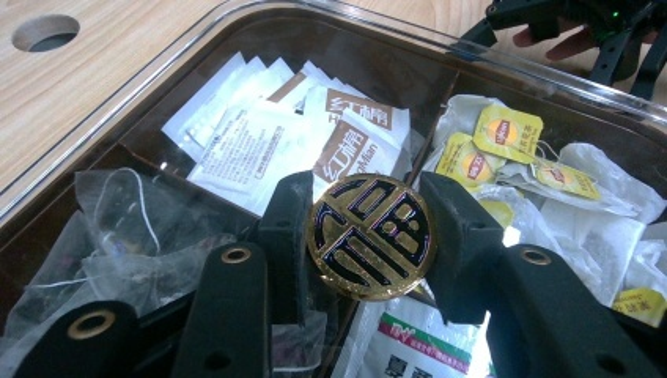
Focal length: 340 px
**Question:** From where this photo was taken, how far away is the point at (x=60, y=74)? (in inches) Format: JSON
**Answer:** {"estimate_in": 10.1}

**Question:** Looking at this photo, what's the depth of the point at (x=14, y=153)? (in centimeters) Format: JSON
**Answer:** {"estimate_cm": 21.8}

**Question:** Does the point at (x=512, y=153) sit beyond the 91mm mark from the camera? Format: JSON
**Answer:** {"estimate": true}

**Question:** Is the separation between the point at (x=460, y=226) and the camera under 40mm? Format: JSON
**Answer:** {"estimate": false}

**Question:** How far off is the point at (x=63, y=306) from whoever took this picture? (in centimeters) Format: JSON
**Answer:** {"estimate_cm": 13.0}

